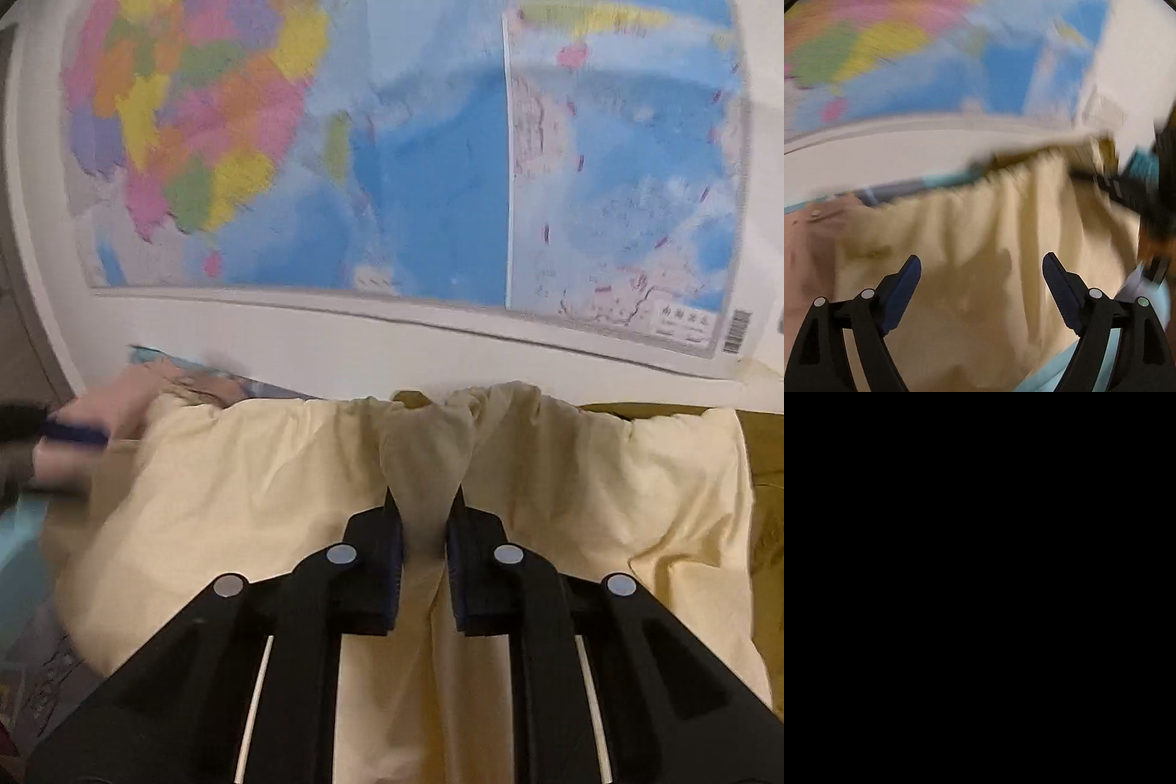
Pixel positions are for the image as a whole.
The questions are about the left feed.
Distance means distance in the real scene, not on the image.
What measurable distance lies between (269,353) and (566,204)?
11.42 inches

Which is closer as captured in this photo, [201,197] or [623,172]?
[623,172]

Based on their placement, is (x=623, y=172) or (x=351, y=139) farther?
(x=351, y=139)

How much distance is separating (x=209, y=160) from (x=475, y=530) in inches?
13.08

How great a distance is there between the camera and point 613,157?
0.131m

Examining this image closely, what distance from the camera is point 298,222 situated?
24.5 centimetres

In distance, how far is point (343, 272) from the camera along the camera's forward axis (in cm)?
25.3

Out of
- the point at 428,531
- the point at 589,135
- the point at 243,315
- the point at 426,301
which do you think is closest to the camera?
the point at 428,531

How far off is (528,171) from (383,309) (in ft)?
0.444

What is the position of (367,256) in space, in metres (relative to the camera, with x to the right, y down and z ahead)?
(-0.017, -0.090, 0.236)

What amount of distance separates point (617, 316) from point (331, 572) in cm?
19.3

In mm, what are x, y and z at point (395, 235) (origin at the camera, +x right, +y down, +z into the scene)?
(1, -97, 218)

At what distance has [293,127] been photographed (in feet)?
0.650

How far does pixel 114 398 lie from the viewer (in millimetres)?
391

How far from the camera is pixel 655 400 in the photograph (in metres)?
0.190

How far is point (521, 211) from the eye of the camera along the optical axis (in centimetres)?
17.3

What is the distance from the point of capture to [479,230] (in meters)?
0.192
